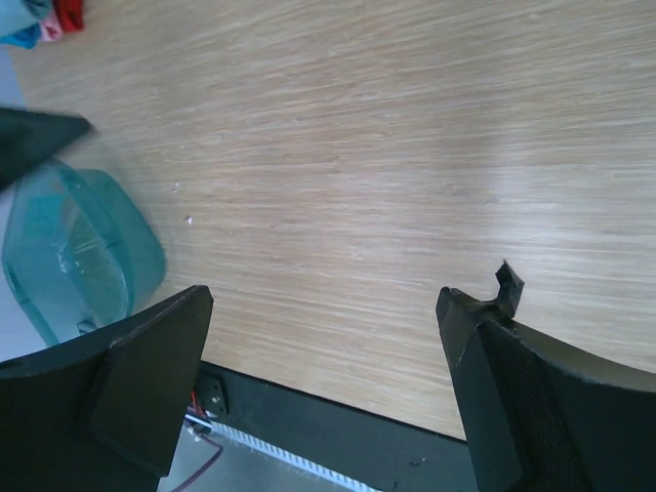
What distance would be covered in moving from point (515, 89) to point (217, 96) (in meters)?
0.292

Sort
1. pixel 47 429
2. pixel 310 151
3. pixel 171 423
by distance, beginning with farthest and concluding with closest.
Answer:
pixel 310 151 → pixel 171 423 → pixel 47 429

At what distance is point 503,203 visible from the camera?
0.309m

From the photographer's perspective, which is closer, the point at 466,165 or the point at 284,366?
the point at 466,165

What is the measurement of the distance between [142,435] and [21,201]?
65.0 cm

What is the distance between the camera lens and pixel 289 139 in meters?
0.395

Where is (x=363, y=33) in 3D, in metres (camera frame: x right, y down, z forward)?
(0.027, -0.173, 0.324)

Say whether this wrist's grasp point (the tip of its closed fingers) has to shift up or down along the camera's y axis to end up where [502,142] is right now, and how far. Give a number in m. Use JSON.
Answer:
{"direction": "up", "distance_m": 0.094}

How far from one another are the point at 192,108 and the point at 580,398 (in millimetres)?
467

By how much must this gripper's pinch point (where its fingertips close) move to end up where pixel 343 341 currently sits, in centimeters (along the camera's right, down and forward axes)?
(1.8, 8.8, 29.2)

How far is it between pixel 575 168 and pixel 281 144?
0.257 metres

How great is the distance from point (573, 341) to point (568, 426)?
28.9 centimetres

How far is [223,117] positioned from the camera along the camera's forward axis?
43.0cm

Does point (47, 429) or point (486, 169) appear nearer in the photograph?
point (47, 429)

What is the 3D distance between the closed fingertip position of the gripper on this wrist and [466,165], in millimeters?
215

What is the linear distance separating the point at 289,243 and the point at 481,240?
200 millimetres

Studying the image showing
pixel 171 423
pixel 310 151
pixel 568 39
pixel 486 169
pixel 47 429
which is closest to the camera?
pixel 47 429

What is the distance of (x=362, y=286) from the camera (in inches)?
15.93

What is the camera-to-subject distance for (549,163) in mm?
284

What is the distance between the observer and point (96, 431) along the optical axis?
0.255ft

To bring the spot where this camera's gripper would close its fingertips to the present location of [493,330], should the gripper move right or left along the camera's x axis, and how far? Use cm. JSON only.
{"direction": "right", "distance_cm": 4.6}

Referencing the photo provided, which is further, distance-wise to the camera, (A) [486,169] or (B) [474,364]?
(A) [486,169]

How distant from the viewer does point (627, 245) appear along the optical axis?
10.83 inches

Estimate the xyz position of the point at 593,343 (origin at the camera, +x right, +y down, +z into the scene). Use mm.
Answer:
(204, 76, 307)

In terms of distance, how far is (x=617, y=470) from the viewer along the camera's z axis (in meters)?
0.062

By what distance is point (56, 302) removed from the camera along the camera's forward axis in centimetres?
72.5

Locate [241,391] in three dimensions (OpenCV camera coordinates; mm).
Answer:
(-125, 206, 568)
